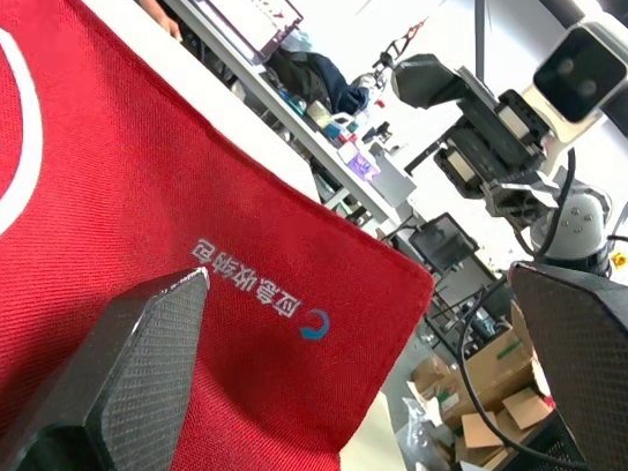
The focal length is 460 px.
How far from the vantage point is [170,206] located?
0.413ft

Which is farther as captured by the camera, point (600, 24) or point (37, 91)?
point (600, 24)

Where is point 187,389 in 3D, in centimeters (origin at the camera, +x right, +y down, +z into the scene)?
(-2.4, 3.0, 8.7)

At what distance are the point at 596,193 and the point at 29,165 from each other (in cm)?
34.5

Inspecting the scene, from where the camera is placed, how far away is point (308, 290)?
126 millimetres

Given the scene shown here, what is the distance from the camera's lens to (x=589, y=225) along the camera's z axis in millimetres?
316

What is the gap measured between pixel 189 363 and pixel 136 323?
0.89 inches

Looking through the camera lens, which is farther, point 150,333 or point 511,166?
point 511,166

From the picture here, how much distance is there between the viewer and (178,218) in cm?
12.6

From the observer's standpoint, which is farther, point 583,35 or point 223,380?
point 583,35

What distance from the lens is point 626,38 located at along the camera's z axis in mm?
236

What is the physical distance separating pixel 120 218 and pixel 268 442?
0.066 meters

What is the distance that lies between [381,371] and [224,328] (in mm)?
43

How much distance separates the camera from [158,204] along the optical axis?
4.87 inches

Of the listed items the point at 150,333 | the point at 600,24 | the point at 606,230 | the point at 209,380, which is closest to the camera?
the point at 150,333

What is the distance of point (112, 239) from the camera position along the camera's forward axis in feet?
0.351

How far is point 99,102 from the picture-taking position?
4.91 inches

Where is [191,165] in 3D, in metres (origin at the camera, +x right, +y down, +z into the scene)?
(-0.036, -0.020, 0.134)

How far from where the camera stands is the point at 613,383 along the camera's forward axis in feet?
0.218

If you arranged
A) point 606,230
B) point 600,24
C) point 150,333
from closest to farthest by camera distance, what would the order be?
point 150,333
point 600,24
point 606,230

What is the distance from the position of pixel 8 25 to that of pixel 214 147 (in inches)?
2.37

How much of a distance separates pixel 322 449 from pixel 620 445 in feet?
0.232

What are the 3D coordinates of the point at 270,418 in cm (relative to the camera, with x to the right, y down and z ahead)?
(-1.1, 4.6, 11.2)
